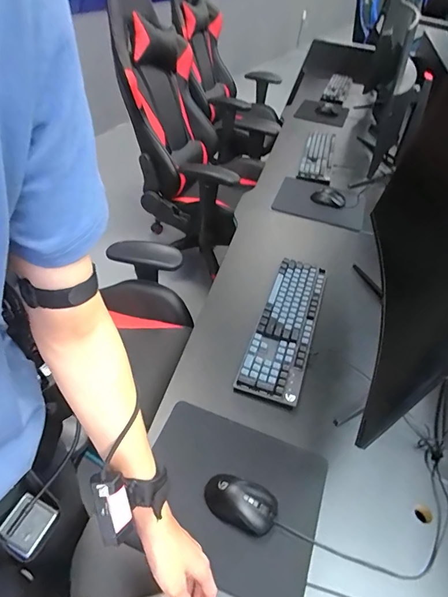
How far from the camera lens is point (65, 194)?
0.949 feet

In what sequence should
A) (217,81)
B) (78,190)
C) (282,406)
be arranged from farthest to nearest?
(217,81) > (282,406) > (78,190)

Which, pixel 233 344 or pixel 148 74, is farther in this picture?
pixel 148 74

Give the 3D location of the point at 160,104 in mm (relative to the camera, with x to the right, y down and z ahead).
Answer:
(-277, -840, 1683)

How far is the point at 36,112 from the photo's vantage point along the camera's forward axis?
0.235m

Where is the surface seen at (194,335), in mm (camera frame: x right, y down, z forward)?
(-96, 120, 1253)

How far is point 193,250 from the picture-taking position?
2098mm

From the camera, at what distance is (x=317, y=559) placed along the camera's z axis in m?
0.592

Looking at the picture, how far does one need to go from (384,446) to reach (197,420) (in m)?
0.350

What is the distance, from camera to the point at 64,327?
373 millimetres

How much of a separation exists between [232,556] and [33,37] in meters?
0.665

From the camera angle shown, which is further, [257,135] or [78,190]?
[257,135]

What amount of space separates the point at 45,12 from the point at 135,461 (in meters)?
0.410

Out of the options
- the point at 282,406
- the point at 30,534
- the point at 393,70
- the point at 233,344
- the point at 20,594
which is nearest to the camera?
the point at 30,534

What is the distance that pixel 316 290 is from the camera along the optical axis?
985mm

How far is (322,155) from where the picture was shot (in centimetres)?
154.2

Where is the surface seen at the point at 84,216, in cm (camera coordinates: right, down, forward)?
(-11.2, -6.5, 30.9)

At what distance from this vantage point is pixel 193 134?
1852 mm

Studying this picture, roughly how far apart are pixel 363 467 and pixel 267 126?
173.5cm

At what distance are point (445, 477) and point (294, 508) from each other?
28.9 cm

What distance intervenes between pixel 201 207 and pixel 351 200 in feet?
2.008

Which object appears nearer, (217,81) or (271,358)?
(271,358)

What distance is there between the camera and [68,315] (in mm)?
369
